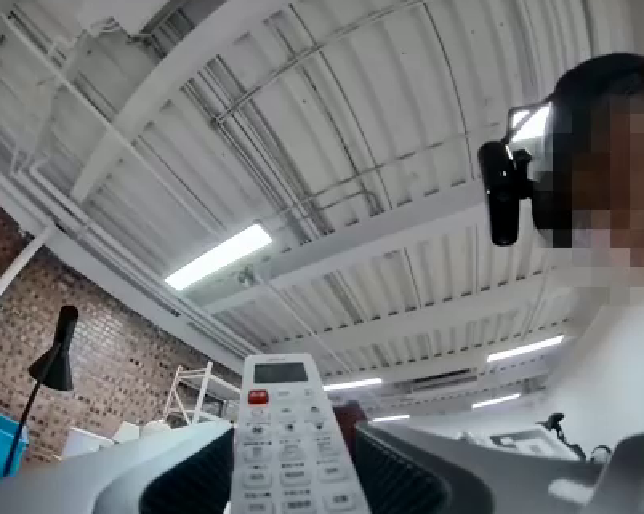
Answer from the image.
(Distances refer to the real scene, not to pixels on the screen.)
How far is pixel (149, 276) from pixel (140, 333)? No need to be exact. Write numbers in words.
Seventy centimetres.
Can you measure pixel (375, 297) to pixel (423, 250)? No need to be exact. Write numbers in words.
Eighty-four centimetres.
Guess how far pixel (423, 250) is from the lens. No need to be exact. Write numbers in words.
Two hundred fifty-two centimetres.
